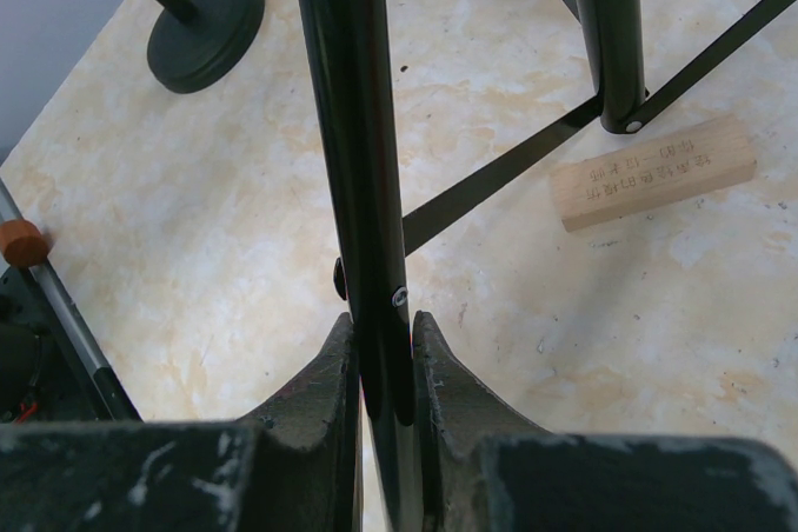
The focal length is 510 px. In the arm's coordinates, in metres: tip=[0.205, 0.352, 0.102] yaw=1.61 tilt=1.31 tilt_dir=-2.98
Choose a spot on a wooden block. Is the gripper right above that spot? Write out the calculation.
Wooden block: at (652, 170)
Where the gripper would land: (486, 374)
Gap right in the image ≈ 0.081 m
Gap up in the image ≈ 0.073 m
Image right, in the arm's axes = (cos(yaw), sin(yaw)) = (cos(1.61), sin(1.61)) = (-0.039, 0.999)
Image up, in the arm's axes = (-sin(yaw), cos(yaw)) = (-0.999, -0.039)
Move = gap right * image right + gap up * image up = 0.081 * (-0.039, 0.999) + 0.073 * (-0.999, -0.039) = (-0.076, 0.078) m
Goal = tip + move = (0.205, 0.352) + (-0.076, 0.078) = (0.129, 0.430) m
Distance to move = sqrt((-0.076)^2 + 0.078^2) = 0.109 m
Lined up (within 0.02 m)? 0.109 >= 0.02, so no
